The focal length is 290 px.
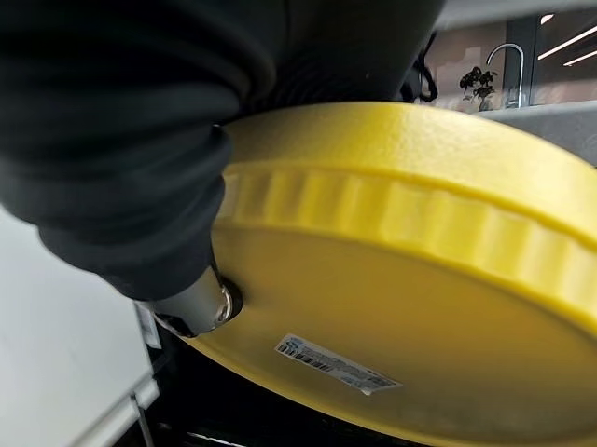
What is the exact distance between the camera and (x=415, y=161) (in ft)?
0.22

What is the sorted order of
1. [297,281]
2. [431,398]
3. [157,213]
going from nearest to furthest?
[157,213] → [297,281] → [431,398]

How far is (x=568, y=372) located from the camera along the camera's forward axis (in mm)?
109

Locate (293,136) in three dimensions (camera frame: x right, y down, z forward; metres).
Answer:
(0.002, -0.026, 0.075)

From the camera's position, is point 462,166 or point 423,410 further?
point 423,410

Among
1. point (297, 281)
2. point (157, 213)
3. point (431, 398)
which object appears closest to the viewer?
point (157, 213)

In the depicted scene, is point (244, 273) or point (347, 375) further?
point (347, 375)

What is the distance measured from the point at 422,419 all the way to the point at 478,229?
18.8 cm

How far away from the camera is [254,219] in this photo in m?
0.08

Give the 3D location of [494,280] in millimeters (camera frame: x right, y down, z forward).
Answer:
(47, 10, 65)

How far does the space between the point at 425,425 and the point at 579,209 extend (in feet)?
0.63

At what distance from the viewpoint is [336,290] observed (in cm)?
12.3

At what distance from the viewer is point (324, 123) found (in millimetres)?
74

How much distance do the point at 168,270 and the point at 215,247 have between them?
0.156 ft

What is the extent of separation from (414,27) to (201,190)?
0.195 ft

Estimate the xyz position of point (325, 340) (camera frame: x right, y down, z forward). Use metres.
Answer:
(0.023, 0.058, 0.165)

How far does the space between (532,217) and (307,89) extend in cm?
6.0

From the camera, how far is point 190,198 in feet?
0.22

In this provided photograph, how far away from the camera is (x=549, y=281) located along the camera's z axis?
65 millimetres

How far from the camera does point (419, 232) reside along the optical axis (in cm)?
6.6

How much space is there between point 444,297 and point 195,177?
0.09 meters

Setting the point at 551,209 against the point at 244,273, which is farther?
the point at 244,273

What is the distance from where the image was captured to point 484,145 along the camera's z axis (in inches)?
2.72
